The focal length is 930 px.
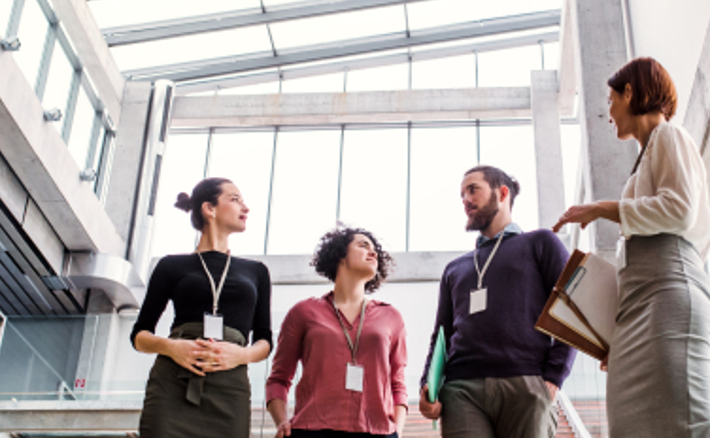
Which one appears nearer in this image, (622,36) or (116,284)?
(622,36)

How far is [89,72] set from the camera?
1682cm

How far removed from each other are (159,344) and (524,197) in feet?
52.5

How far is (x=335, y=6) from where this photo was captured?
702 inches

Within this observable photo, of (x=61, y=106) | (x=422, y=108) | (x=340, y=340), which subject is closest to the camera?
(x=340, y=340)

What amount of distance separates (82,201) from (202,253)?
39.6 ft

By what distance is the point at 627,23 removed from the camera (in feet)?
33.5

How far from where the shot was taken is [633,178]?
283 centimetres

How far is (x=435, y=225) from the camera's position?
19111 mm

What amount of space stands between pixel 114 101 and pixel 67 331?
5.64m

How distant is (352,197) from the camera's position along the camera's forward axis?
19777 mm

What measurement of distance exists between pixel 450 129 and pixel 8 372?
12235 millimetres

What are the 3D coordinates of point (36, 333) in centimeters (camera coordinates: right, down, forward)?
(-388, 139, 1169)

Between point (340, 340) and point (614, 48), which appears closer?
point (340, 340)

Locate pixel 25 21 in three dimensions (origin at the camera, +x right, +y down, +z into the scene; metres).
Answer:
(-4.99, -3.00, 14.45)

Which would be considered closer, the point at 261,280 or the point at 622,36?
the point at 261,280

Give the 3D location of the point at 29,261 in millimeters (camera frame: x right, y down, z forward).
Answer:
(-5185, 674, 15260)

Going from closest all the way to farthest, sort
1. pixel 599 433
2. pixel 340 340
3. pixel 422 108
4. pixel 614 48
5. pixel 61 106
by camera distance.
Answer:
1. pixel 340 340
2. pixel 599 433
3. pixel 614 48
4. pixel 61 106
5. pixel 422 108

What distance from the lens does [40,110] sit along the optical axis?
13.5m

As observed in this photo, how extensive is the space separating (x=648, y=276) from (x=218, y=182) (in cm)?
190

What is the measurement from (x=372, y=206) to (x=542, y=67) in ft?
15.9

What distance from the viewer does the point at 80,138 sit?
1658cm

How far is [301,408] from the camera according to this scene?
3.42 metres
